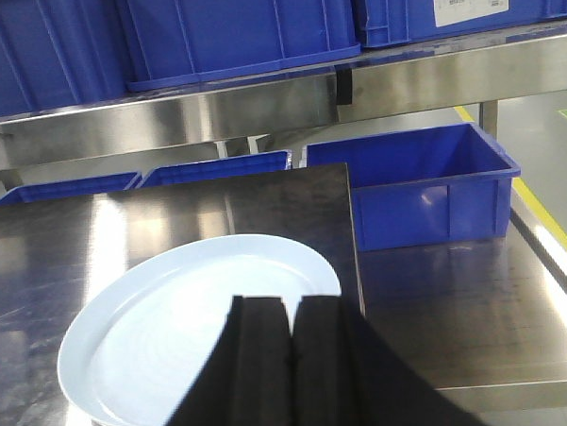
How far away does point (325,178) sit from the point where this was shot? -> Its depth is about 20.4 in.
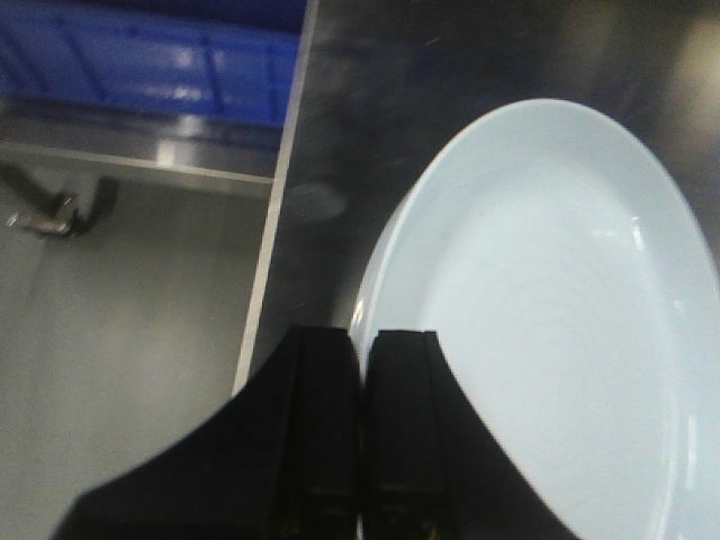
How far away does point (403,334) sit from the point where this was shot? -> Its depth is about 4.4 in.
